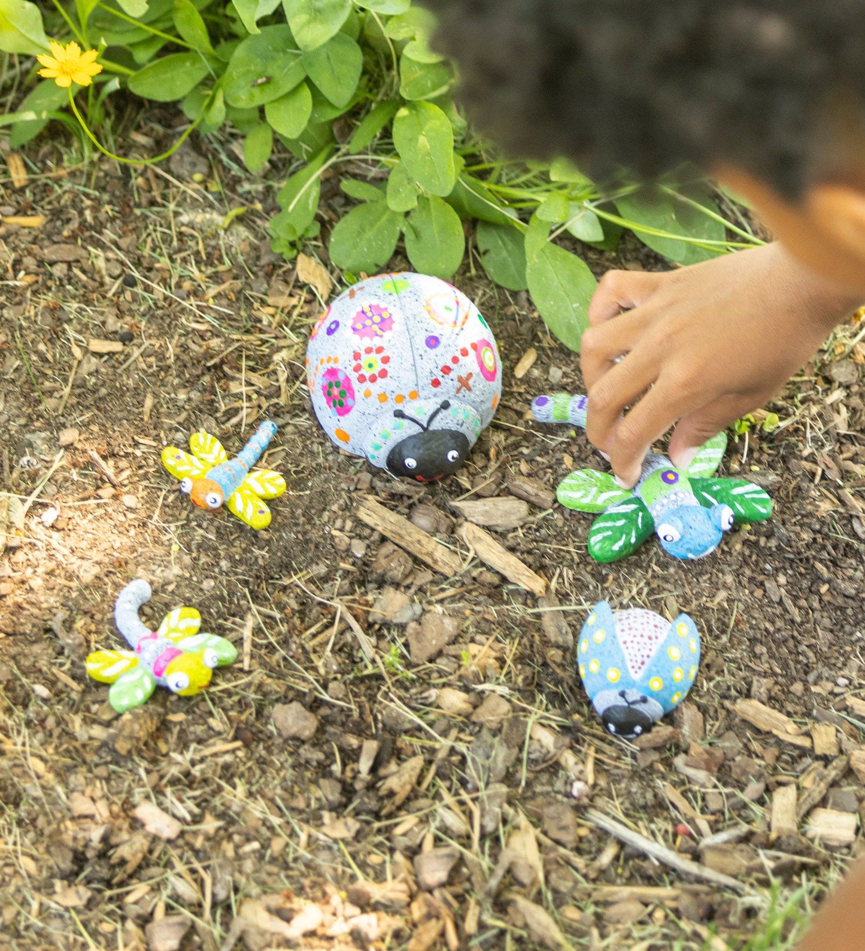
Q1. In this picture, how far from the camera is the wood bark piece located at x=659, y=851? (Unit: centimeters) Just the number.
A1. 54.8

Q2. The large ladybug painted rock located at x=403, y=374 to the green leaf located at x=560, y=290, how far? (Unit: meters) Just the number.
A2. 0.108

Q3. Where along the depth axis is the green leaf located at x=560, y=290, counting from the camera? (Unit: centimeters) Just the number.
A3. 66.6

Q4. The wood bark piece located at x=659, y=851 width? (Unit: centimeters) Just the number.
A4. 0.6

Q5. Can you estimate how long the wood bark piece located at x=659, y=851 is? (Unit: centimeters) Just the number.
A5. 7.1

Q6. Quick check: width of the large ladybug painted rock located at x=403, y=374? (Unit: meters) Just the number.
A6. 0.086

